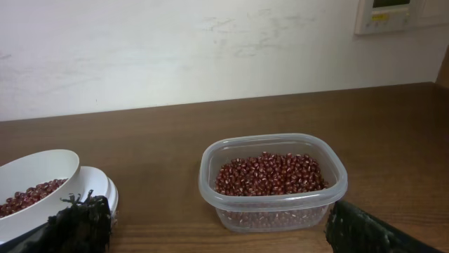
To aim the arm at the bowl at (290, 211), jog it 71 mm right and 109 mm down.
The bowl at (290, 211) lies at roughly 238 mm from the camera.
